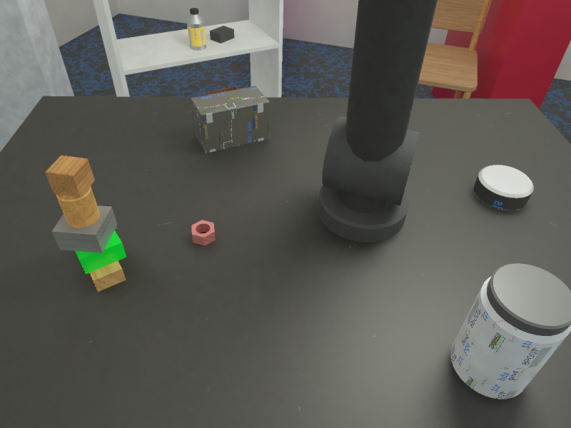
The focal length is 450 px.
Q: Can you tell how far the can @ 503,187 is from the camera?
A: Approximately 27.8 inches.
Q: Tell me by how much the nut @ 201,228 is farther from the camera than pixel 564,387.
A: 6.4 inches, approximately.
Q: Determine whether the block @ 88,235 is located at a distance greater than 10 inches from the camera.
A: yep
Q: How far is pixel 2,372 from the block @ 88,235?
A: Roughly 6.9 inches in a straight line.
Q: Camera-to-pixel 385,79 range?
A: It's roughly 19.5 inches from the lens.
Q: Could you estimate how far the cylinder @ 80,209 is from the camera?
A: The depth is 20.9 inches.
